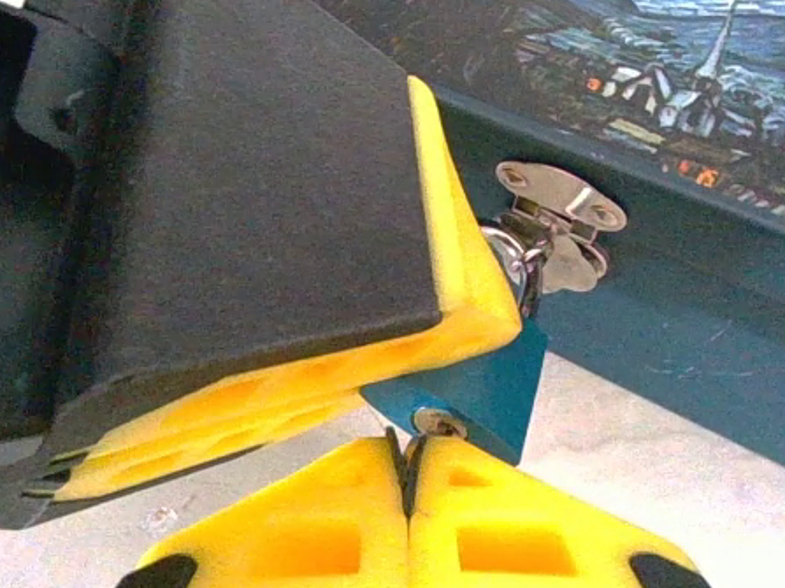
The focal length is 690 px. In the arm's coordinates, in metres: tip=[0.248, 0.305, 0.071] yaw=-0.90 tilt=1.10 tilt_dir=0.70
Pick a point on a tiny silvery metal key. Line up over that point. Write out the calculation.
Tiny silvery metal key: pixel (415, 444)
Where the gripper would land: (410, 481)
Gap right in the image ~ 0.001 m
Gap up in the image ~ 0.003 m
Image right, in the arm's axes = (cos(yaw), sin(yaw)) = (cos(-0.90), sin(-0.90)) = (0.622, -0.783)
Image up, in the arm's axes = (-sin(yaw), cos(yaw)) = (0.783, 0.622)
Move = gap right * image right + gap up * image up = 0.001 * (0.622, -0.783) + 0.003 * (0.783, 0.622) = (0.003, 0.001) m
Target = tip + move = (0.248, 0.305) + (0.003, 0.001) = (0.251, 0.306) m
Distance to move = sqrt(0.003**2 + 0.001**2) = 0.003 m
Lined up already (within 0.02 m)? 0.003 < 0.02, so yes
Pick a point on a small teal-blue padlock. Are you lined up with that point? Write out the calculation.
Small teal-blue padlock: pixel (482, 378)
Where the gripper would land: (410, 481)
Gap right in the image ~ 0.010 m
Gap up in the image ~ 0.013 m
Image right, in the arm's axes = (cos(yaw), sin(yaw)) = (cos(-0.90), sin(-0.90)) = (0.622, -0.783)
Image up, in the arm's axes = (-sin(yaw), cos(yaw)) = (0.783, 0.622)
Move = gap right * image right + gap up * image up = 0.010 * (0.622, -0.783) + 0.013 * (0.783, 0.622) = (0.016, 0.000) m
Target = tip + move = (0.248, 0.305) + (0.016, 0.000) = (0.264, 0.305) m
Distance to move = sqrt(0.016**2 + 0.000**2) = 0.016 m
Lined up (within 0.02 m)? 0.016 < 0.02, so yes
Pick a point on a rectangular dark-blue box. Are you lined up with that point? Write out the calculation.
Rectangular dark-blue box: pixel (689, 9)
Where the gripper would land: (410, 481)
Gap right in the image ~ 0.051 m
Gap up in the image ~ 0.073 m
Image right, in the arm's axes = (cos(yaw), sin(yaw)) = (cos(-0.90), sin(-0.90)) = (0.622, -0.783)
Image up, in the arm's axes = (-sin(yaw), cos(yaw)) = (0.783, 0.622)
Move = gap right * image right + gap up * image up = 0.051 * (0.622, -0.783) + 0.073 * (0.783, 0.622) = (0.089, 0.005) m
Target = tip + move = (0.248, 0.305) + (0.089, 0.005) = (0.337, 0.310) m
Distance to move = sqrt(0.089**2 + 0.005**2) = 0.089 m
Lined up (within 0.02 m)? 0.089 >= 0.02, so no
